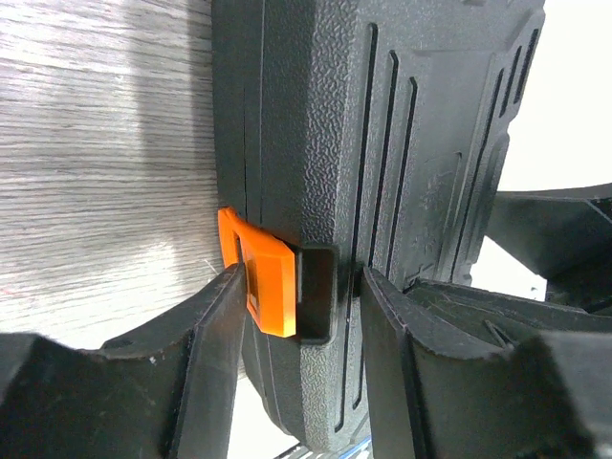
[request] How far in front of the end effector tip, along its axis, is the ribbed lid at pixel (421, 143)? Reply in plain English.
[reply] Moving straight along its axis, the tool tip reaches the level of the ribbed lid at pixel (421, 143) after 31 millimetres.
[request] Side of the ribbed lid at pixel (421, 143) with respect to the end effector: left or right? Reply in plain English.
[reply] With respect to the fingers, the ribbed lid at pixel (421, 143) is located on the right.
